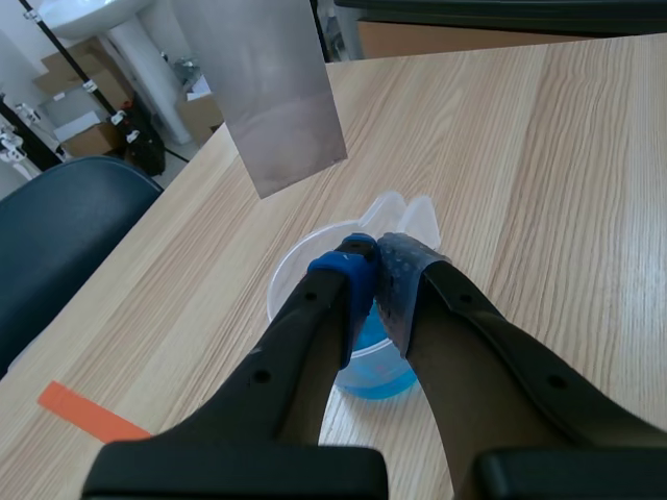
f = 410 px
Input: What's the distance to the plate from the camera position?
Output: The plate sits 161mm from the camera.
Input: point <628, 353> or point <620, 195> nearer to camera
Output: Of point <628, 353> and point <620, 195>, the one in front from the camera's view is point <628, 353>.
Input: Along the viewing direction, how far away is point <2, 165>?
Output: The camera sees point <2, 165> at a depth of 1516mm.
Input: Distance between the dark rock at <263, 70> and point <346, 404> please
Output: I don't see the dark rock anywhere in the frame.
